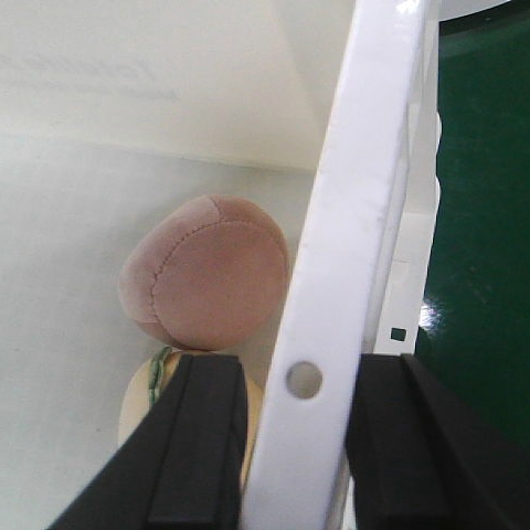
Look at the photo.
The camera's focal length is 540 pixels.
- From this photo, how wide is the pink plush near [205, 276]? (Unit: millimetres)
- 90 mm.
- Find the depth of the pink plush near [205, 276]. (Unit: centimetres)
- 28.3 cm.
